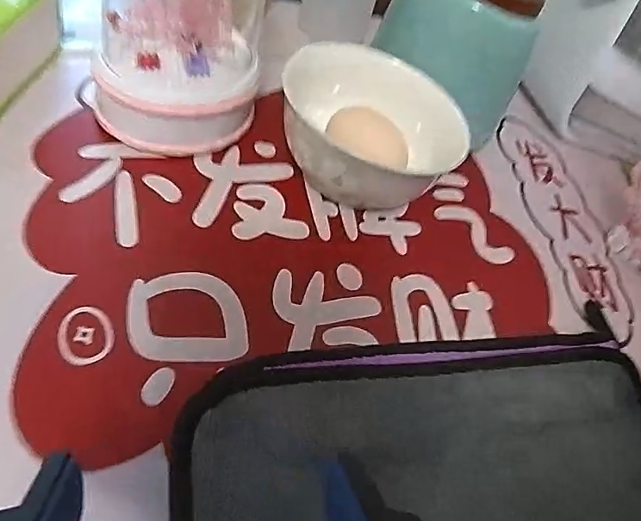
(1) Estimate how far from the lens the spot at (432, 389) is. No need to be exact. Tell me briefly.
Solution: Close to 10 in.
(2) Tell me which of the spot at (526, 198) and the spot at (485, 267) is more distant from the lens. Tell me briefly.
Solution: That's the spot at (526, 198).
(3) what is distance of the spot at (319, 343) to the camera
No need to be exact. Tell me briefly.
Solution: Depth: 10 in.
(4) How far is the spot at (522, 169) from where the picture was taken? No need to be exact. Tell me briefly.
Solution: The depth is 16 in.
(5) Work out which of the spot at (546, 158) and the spot at (520, 10) is closer to the camera. Tell me briefly.
Solution: Closer: the spot at (520, 10)
(6) Distance from the spot at (522, 169) to the spot at (520, 10)? No need to be exact. Tell me briefly.
Solution: Roughly 6 in.
